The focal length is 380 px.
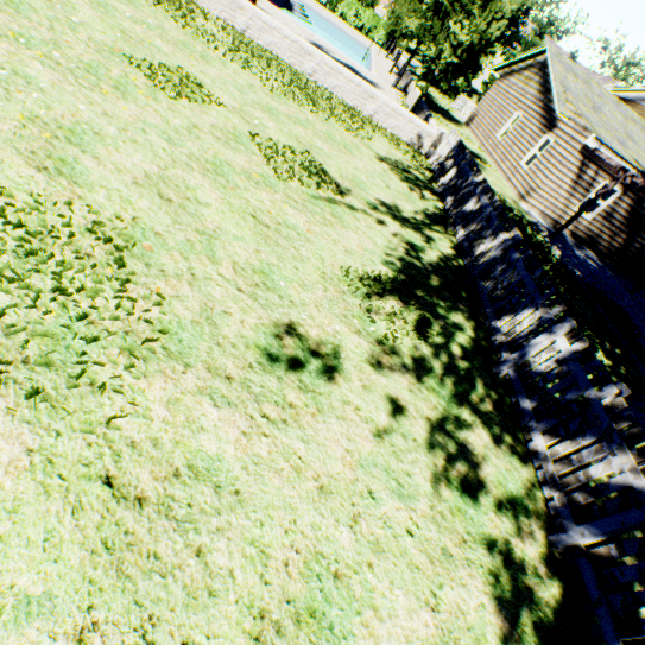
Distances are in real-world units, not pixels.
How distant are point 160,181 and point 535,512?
6.04 meters

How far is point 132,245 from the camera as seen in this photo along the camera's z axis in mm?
3794

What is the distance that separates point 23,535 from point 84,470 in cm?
44

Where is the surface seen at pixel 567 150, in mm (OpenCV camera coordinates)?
(10520, -7445, 17129)

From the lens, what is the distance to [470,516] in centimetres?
389

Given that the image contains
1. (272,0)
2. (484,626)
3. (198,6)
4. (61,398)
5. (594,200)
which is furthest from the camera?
(272,0)

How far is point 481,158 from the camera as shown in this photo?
21844 mm

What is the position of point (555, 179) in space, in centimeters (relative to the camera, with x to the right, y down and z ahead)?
(1024, -630, 1748)

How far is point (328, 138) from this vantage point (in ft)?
32.1

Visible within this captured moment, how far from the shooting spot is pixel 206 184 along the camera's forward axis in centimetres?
536

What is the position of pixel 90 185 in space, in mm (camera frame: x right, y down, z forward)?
(-2597, -1524, 4111)

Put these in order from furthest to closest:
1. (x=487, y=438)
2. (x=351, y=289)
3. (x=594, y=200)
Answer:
(x=594, y=200) > (x=351, y=289) > (x=487, y=438)

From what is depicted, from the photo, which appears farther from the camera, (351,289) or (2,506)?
(351,289)

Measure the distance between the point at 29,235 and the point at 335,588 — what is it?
3878 millimetres

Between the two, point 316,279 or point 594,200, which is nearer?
point 316,279

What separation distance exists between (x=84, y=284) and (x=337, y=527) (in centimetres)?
299

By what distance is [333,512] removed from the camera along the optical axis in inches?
123

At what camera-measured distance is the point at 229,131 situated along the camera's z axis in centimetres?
698

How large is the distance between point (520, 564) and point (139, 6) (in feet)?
42.7

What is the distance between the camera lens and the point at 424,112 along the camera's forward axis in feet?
55.3

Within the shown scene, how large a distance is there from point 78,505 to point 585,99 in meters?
26.8

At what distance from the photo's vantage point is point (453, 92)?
38516mm

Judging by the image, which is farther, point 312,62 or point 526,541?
point 312,62
